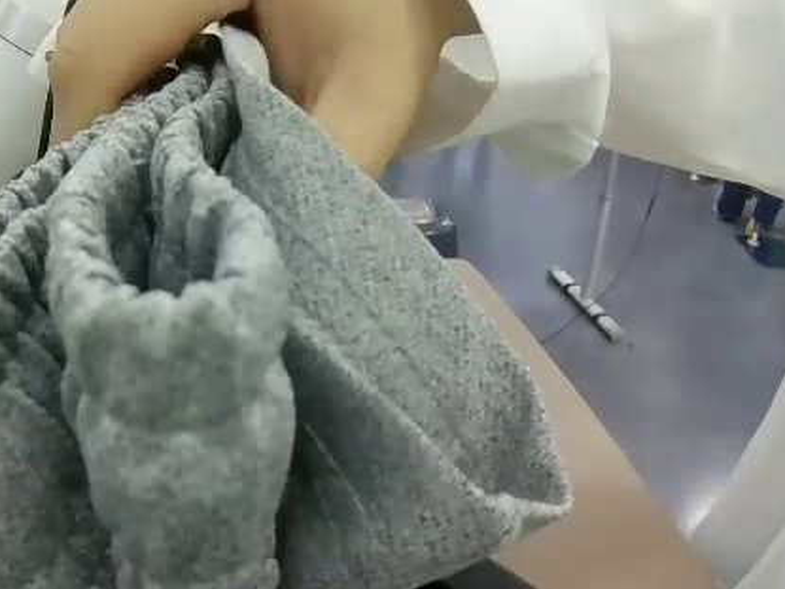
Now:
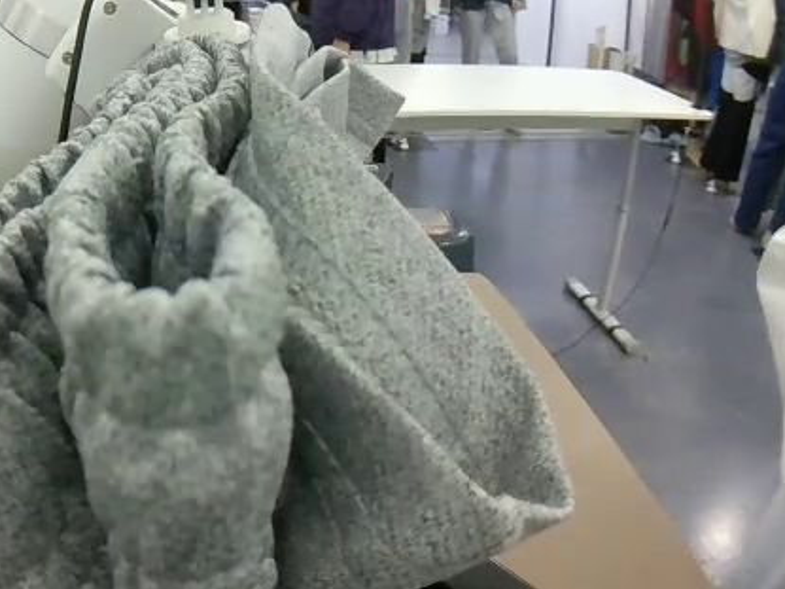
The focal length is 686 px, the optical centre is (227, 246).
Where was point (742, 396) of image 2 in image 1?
[727, 383]
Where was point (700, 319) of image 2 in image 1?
[685, 306]
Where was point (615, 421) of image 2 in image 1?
[601, 408]
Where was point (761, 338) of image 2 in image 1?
[745, 325]
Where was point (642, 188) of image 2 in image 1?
[625, 177]
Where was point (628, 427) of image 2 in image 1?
[614, 414]
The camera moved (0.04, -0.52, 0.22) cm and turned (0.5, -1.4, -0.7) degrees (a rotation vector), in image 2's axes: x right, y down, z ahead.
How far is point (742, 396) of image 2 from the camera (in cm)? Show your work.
In image 1: (727, 383)
Lens distortion: too large to triangulate
Estimated depth ≈ 172.5 cm
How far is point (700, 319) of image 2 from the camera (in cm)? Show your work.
In image 1: (685, 306)
Lens distortion: too large to triangulate
Estimated depth ≈ 214.5 cm
